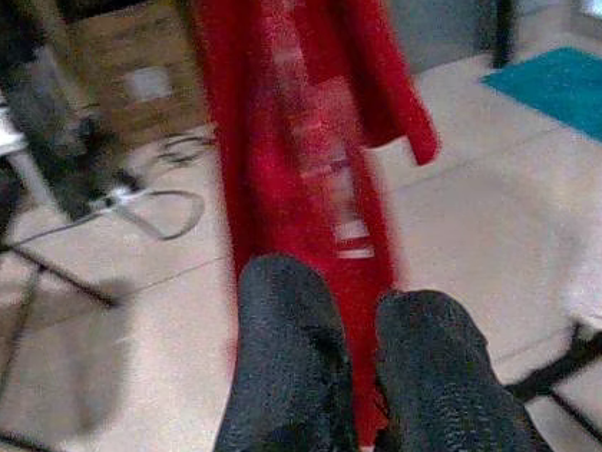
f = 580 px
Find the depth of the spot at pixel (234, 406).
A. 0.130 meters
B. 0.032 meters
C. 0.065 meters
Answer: C
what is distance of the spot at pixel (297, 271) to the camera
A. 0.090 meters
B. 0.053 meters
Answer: A
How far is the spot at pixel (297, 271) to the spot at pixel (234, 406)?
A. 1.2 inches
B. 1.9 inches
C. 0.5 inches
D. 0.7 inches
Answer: A
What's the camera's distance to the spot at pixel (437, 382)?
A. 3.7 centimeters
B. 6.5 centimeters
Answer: B
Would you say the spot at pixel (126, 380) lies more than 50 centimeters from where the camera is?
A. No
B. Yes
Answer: B
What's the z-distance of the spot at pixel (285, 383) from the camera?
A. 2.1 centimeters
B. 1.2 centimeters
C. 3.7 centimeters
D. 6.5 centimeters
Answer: D
